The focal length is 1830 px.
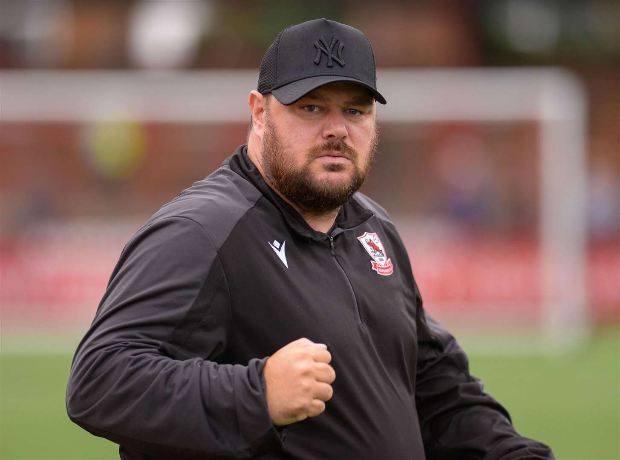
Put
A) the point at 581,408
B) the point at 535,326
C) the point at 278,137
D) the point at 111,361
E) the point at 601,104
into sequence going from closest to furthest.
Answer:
1. the point at 111,361
2. the point at 278,137
3. the point at 581,408
4. the point at 535,326
5. the point at 601,104

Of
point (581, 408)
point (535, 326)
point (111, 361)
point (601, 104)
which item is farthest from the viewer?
point (601, 104)

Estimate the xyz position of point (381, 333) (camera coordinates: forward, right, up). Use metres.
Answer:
(5.17, 0.20, -0.29)

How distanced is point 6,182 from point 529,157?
7840mm

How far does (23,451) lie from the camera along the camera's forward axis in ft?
45.1

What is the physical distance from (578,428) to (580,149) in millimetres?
12614

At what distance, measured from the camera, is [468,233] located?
84.9 feet

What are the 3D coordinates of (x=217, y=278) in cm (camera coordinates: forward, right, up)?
(452, -23, -12)

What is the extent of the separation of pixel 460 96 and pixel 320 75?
2300 centimetres

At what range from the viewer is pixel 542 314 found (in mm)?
25266

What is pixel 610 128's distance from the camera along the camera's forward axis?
46.9 meters

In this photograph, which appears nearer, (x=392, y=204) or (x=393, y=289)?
(x=393, y=289)

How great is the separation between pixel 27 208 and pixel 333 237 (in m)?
21.0

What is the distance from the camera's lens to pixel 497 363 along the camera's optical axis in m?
22.1

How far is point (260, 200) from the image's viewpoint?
5031 millimetres

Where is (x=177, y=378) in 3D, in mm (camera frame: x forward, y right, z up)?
(4078, -295, -330)

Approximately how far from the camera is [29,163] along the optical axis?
88.3 ft

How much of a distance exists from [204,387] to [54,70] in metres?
39.5

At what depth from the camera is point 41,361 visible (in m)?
22.3

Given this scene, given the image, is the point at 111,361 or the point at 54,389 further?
the point at 54,389

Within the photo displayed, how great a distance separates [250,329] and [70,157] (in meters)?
22.9

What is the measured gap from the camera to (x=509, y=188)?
91.6 ft

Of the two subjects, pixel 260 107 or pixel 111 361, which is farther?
pixel 260 107
